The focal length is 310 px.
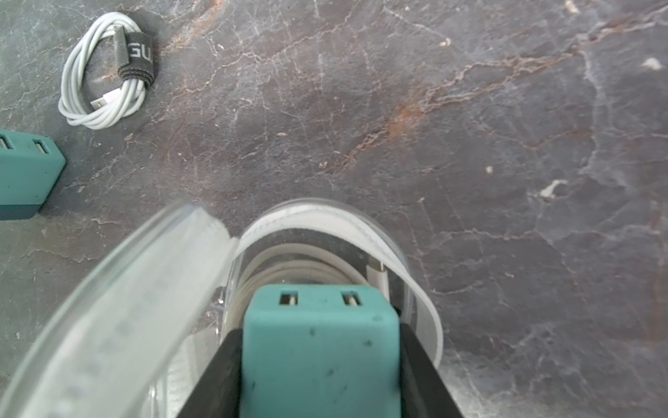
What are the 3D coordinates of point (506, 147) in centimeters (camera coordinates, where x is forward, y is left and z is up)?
(11.7, -6.2, 2.2)

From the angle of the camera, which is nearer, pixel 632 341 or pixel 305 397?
pixel 305 397

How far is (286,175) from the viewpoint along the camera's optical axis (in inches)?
5.56

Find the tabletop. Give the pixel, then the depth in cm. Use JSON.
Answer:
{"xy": [499, 124], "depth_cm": 11.7}

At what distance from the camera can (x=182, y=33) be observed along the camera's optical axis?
0.508ft

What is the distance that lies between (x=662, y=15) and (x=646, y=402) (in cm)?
11.5

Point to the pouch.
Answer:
[106,341]

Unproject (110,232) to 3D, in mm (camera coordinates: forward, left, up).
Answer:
(173, 131, -13)

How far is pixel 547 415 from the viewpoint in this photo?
0.387 feet

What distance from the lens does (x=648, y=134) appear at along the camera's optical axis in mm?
106

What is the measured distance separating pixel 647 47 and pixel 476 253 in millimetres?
83

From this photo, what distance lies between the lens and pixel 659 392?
109 mm

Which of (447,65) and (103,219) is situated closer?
(447,65)

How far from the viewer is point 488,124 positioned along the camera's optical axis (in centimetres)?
11.8

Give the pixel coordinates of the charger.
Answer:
(318, 371)

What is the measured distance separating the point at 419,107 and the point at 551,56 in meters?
0.047

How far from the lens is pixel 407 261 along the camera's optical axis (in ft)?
0.418

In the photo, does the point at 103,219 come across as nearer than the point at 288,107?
No

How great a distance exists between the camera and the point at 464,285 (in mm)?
123

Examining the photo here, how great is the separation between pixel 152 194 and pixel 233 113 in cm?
6.4
